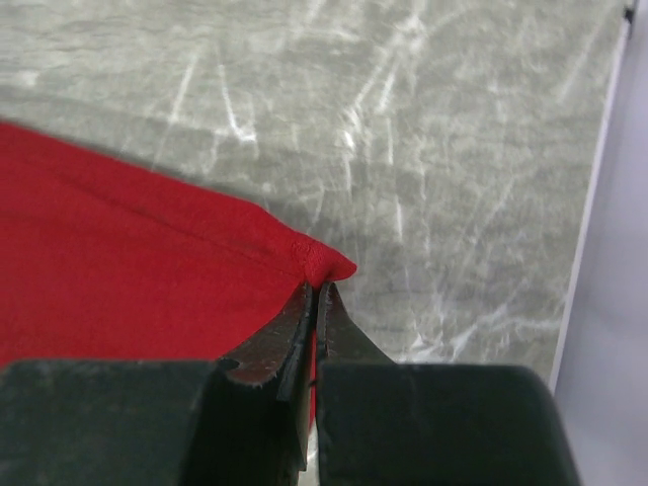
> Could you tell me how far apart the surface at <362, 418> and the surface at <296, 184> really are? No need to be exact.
0.20 m.
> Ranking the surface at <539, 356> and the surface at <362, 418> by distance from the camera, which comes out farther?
The surface at <539, 356>.
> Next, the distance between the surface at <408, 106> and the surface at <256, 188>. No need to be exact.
0.10 m.
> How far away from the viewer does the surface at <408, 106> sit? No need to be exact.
0.23 m.
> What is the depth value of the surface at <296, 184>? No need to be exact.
0.23 m.
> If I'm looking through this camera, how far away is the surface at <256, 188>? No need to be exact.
0.23 m.
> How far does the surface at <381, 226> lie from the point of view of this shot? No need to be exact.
0.23 m.
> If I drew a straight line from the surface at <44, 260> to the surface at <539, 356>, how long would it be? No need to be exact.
0.29 m.
